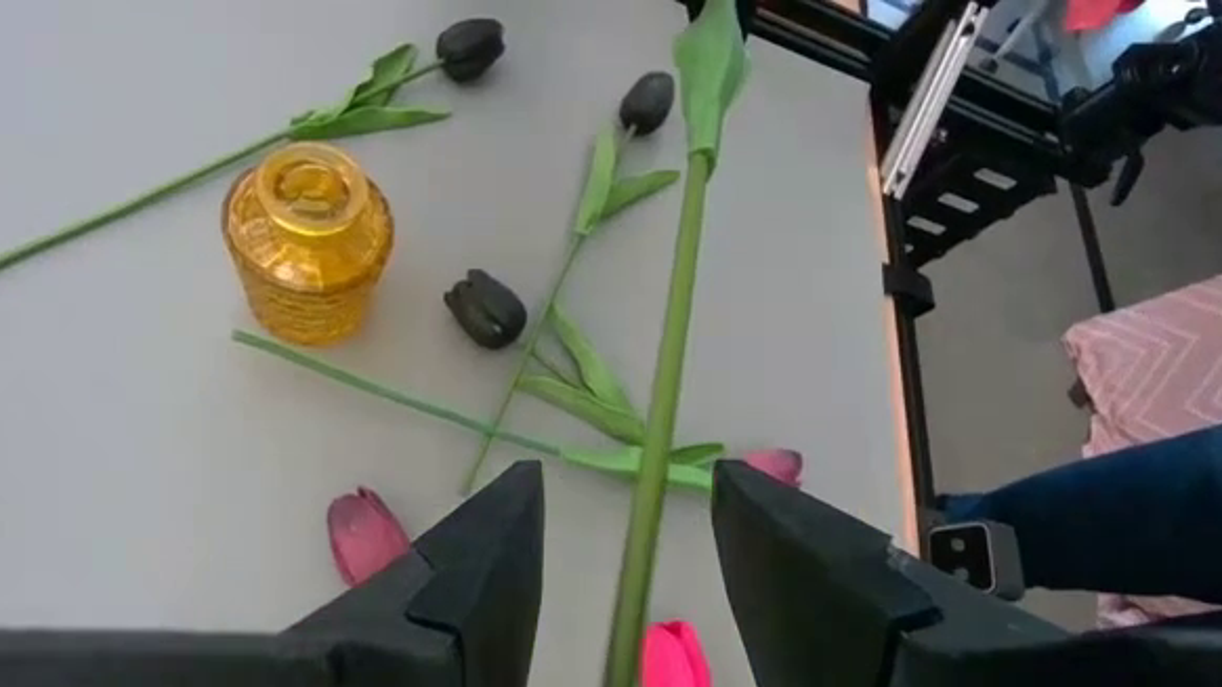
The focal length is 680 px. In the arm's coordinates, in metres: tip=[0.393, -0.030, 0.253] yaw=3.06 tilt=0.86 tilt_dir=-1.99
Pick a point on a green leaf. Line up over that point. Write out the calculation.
Green leaf: at (710, 43)
Where the gripper would land: (401, 640)
Gap right in the picture ≈ 0.027 m
Gap up in the picture ≈ 0.118 m
Picture right, in the arm's axes = (cos(yaw), sin(yaw)) = (cos(3.06), sin(3.06)) = (-0.997, 0.082)
Picture up, in the arm's axes = (-sin(yaw), cos(yaw)) = (-0.082, -0.997)
Move = gap right × picture right + gap up × picture up = 0.027 × (-0.997, 0.082) + 0.118 × (-0.082, -0.997) = (-0.037, -0.115) m
Target = tip + move = (0.393, -0.030) + (-0.037, -0.115) = (0.356, -0.145) m
Length of the move = √((-0.037)² + (-0.115)²) = 0.121 m
Lined up before the move (within 0.02 m)? 0.121 ≥ 0.02, so no
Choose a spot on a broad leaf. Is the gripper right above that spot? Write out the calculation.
Broad leaf: at (607, 150)
Where the gripper would land: (401, 640)
Gap right in the picture ≈ 0.100 m
Gap up in the picture ≈ 0.309 m
Picture right, in the arm's axes = (cos(yaw), sin(yaw)) = (cos(3.06), sin(3.06)) = (-0.997, 0.082)
Picture up, in the arm's axes = (-sin(yaw), cos(yaw)) = (-0.082, -0.997)
Move = gap right × picture right + gap up × picture up = 0.100 × (-0.997, 0.082) + 0.309 × (-0.082, -0.997) = (-0.125, -0.300) m
Target = tip + move = (0.393, -0.030) + (-0.125, -0.300) = (0.268, -0.330) m
Length of the move = √((-0.125)² + (-0.300)²) = 0.325 m
Lined up (within 0.02 m)? 0.325 ≥ 0.02, so no
